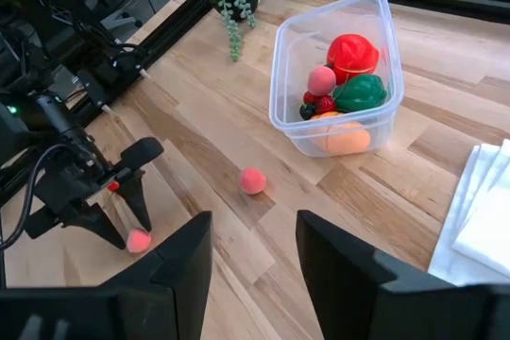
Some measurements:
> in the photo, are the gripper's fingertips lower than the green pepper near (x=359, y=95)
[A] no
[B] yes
[B]
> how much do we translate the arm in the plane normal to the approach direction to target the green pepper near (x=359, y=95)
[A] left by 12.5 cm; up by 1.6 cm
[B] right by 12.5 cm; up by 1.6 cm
[B]
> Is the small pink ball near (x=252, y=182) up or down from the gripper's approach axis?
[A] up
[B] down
[B]
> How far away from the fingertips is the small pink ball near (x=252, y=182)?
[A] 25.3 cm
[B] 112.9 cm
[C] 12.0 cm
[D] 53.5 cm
[A]
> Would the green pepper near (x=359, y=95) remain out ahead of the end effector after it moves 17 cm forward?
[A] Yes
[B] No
[A]
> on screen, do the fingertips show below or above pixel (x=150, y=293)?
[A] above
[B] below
[A]
